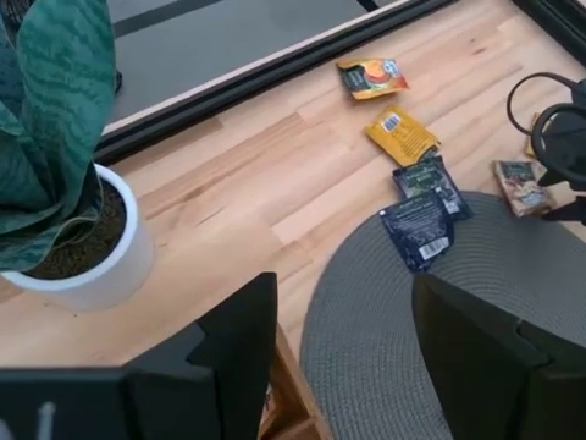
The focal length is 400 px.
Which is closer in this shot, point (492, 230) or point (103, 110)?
point (103, 110)

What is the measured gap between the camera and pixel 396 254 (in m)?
0.382

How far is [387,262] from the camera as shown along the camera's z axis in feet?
1.238

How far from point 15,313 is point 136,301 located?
8.9cm

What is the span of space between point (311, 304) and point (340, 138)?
184mm

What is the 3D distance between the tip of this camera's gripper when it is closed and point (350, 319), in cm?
25.3

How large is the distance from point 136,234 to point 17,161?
0.106 m

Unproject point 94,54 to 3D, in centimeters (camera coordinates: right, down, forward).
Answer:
(-9.1, -7.6, 18.5)

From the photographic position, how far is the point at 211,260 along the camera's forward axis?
0.354 m

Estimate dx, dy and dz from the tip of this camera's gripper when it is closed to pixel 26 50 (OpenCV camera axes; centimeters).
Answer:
(-14.0, -9.9, 8.1)

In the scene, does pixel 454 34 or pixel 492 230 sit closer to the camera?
pixel 492 230

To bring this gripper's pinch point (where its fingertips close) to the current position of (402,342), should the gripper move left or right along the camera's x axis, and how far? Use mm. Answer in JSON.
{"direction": "right", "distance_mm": 83}

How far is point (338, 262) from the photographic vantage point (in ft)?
1.213

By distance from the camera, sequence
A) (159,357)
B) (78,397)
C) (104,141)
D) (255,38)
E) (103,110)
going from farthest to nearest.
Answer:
(255,38), (104,141), (103,110), (159,357), (78,397)

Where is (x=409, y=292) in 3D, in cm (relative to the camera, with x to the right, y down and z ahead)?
(11.0, 6.9, 36.8)

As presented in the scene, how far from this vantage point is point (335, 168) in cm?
41.3

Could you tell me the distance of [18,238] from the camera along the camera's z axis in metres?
0.198

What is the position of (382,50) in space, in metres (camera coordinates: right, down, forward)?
(0.113, -0.213, 0.493)

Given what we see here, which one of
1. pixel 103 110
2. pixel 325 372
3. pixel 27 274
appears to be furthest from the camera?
pixel 325 372

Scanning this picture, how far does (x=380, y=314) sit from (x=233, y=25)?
1567 mm

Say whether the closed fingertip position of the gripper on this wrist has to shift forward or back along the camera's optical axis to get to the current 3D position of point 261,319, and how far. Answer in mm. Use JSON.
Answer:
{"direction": "back", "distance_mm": 24}

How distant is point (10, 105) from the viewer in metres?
0.221

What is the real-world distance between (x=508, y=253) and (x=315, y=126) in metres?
0.244

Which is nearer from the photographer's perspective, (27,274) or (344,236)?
(27,274)

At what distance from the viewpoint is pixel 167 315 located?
0.330 m

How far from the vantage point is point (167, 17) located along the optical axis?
5.186 ft

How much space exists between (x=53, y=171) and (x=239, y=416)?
20.5cm
